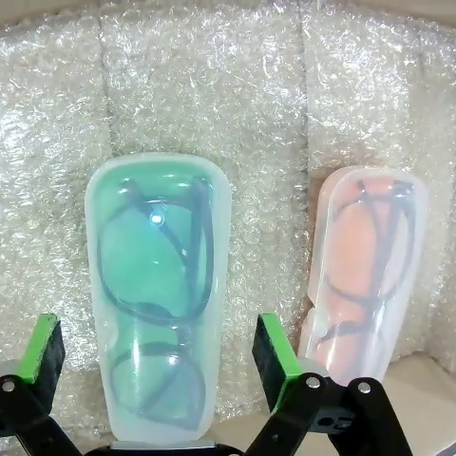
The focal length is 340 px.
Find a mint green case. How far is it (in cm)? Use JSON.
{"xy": [156, 286], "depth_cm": 14.5}
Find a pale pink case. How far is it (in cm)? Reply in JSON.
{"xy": [364, 257], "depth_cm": 15.3}
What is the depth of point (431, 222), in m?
0.181
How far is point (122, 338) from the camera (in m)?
0.152
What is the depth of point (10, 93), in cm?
13.3
